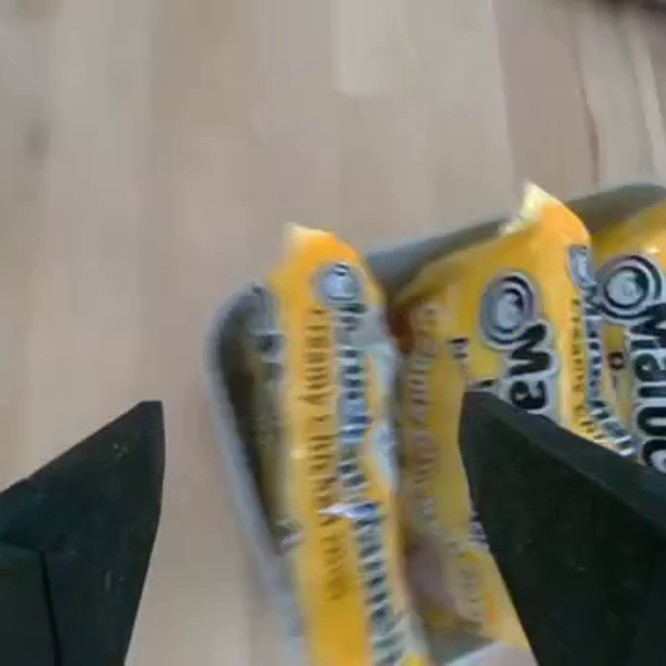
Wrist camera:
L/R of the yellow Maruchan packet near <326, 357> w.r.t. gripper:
right
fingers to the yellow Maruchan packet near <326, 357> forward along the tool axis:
5.8cm
